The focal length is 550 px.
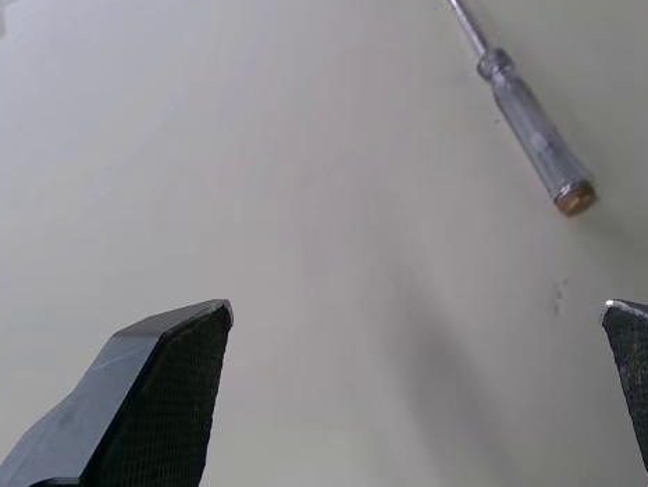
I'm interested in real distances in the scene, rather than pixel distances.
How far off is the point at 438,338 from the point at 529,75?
103mm

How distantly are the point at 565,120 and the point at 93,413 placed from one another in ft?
0.570

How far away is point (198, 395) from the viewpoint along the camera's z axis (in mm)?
84

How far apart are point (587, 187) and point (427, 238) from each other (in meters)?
0.052

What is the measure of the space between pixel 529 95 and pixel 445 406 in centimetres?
11.2

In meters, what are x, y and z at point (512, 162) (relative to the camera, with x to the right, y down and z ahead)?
(0.063, -0.027, 0.180)

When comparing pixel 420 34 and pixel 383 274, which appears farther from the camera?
pixel 420 34

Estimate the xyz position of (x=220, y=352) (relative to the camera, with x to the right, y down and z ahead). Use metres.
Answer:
(-0.018, 0.019, 0.099)

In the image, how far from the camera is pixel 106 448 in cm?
5.9

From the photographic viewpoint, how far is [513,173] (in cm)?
17.9

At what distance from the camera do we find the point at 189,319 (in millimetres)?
84

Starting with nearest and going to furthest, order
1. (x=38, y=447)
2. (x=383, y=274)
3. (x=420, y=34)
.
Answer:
1. (x=38, y=447)
2. (x=383, y=274)
3. (x=420, y=34)

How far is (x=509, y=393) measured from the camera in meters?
0.150

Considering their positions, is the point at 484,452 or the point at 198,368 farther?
the point at 484,452

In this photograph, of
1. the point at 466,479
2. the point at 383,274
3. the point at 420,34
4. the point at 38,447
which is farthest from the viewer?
the point at 420,34

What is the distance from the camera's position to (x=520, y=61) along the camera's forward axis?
199 mm

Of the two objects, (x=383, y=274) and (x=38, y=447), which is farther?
(x=383, y=274)

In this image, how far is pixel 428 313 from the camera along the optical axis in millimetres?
168

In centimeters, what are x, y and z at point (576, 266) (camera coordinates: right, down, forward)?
(7.7, 0.7, 16.2)

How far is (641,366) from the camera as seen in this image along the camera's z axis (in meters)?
0.084

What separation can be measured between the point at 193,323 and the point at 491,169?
130mm

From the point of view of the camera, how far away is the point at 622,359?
9.2 centimetres

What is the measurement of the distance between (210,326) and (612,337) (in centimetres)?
7.2
